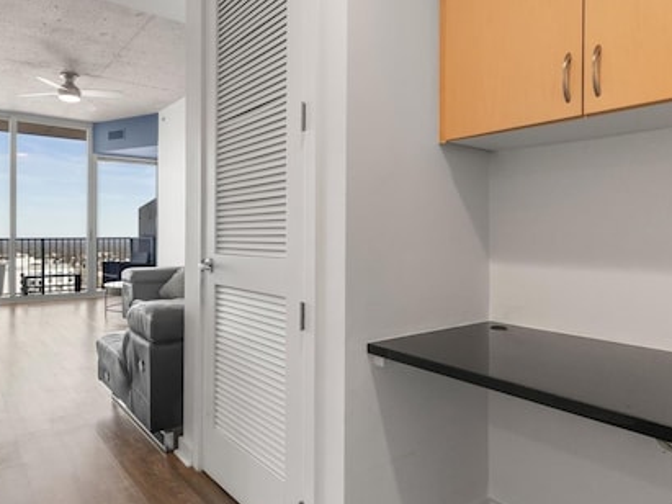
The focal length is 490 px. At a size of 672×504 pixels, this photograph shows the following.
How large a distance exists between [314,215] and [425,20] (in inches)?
31.2

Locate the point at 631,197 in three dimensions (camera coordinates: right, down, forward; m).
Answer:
(0.94, -0.18, 1.65)

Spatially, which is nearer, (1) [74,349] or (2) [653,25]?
(2) [653,25]

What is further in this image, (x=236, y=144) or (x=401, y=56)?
(x=236, y=144)

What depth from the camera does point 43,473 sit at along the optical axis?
218 cm

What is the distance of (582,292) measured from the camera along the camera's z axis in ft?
5.80

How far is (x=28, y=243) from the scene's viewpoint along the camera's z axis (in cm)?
715

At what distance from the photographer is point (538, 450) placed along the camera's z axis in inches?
74.1

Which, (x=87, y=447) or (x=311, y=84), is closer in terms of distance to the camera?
(x=311, y=84)

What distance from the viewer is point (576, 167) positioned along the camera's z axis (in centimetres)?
178

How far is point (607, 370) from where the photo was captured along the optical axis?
1.35 meters

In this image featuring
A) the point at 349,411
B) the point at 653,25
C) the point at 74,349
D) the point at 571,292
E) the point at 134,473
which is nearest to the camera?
the point at 653,25

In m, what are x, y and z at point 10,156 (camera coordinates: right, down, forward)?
(-4.92, -1.44, 6.86)

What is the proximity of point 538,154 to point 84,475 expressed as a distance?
2395 mm

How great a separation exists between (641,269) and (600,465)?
663 millimetres

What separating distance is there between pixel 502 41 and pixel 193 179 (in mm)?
1432

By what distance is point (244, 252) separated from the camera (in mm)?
1952

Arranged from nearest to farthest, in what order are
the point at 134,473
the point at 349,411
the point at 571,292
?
the point at 349,411 < the point at 571,292 < the point at 134,473

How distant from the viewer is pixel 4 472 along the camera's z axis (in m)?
2.17

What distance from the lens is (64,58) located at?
477 cm

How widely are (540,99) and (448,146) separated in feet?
1.27

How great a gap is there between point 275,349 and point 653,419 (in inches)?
45.4

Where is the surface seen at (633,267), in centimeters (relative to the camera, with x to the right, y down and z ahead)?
(94, 5, 165)
